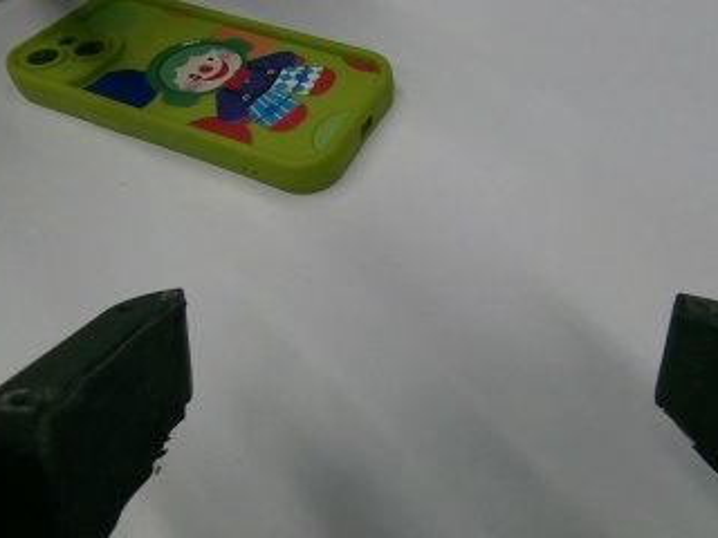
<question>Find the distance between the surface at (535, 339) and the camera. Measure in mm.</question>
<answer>142 mm</answer>
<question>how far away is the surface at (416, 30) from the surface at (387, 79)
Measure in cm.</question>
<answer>6.0 cm</answer>
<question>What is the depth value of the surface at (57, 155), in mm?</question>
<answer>191 mm</answer>
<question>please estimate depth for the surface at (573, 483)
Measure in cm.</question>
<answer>11.9 cm</answer>
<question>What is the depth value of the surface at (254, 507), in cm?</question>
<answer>12.0 cm</answer>
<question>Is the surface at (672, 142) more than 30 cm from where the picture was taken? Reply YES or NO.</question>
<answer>NO</answer>
